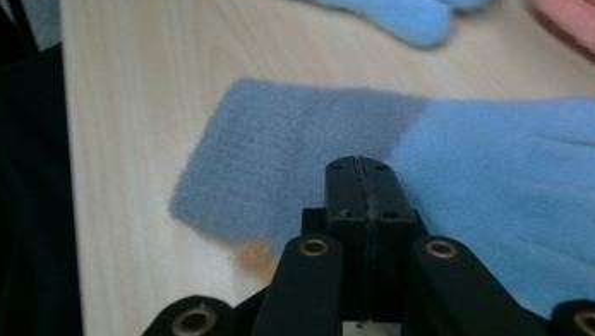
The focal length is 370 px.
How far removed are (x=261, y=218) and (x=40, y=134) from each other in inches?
7.36

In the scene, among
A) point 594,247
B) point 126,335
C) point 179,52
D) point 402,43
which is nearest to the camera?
point 594,247

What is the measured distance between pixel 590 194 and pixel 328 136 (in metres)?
0.079

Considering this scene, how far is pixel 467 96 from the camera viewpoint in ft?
0.404

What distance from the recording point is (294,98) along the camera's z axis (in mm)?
138

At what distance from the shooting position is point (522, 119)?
11.5 centimetres

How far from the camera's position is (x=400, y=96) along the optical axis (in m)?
0.128

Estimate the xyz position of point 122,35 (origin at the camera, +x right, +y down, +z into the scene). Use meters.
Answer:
(-0.082, -0.063, 0.178)

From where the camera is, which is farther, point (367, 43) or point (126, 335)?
point (367, 43)

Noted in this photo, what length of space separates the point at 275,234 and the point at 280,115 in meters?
0.044

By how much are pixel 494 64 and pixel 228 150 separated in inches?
3.90

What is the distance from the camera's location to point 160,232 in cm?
12.8

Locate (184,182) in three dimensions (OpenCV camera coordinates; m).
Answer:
(-0.040, 0.005, 0.134)

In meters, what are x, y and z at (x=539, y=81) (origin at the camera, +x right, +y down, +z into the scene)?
(0.081, -0.029, 0.120)

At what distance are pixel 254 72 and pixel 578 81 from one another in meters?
0.115

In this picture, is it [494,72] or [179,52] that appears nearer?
[494,72]

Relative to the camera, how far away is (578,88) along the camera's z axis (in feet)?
0.380

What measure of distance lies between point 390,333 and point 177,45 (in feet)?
0.467

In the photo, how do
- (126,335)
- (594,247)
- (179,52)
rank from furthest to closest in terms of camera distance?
(179,52)
(126,335)
(594,247)

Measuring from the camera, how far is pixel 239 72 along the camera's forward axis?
5.94 inches

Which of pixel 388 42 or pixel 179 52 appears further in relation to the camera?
pixel 179 52

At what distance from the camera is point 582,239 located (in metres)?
0.095

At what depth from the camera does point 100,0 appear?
0.639ft
